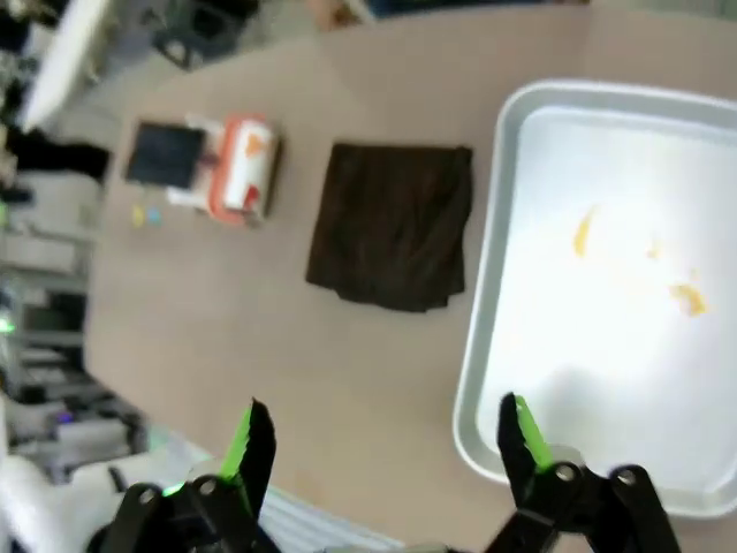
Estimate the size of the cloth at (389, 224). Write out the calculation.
Actual size ≈ 16.5 cm
Edges: (383, 307), (396, 146)
Size in pixels = sqrt((396 - 383)^2 + (307 - 146)^2) = 162 px
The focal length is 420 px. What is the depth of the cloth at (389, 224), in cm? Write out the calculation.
Depth = focal length * actual size / size in pixels = 420 * 16.5 / 162 = 42.8 cm
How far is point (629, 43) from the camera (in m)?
0.314
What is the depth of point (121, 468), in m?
0.597
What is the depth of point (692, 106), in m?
0.274
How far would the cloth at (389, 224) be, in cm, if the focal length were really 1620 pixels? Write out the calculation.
Depth = focal length * actual size / size in pixels = 1620 * 16.5 / 162 = 165.0 cm
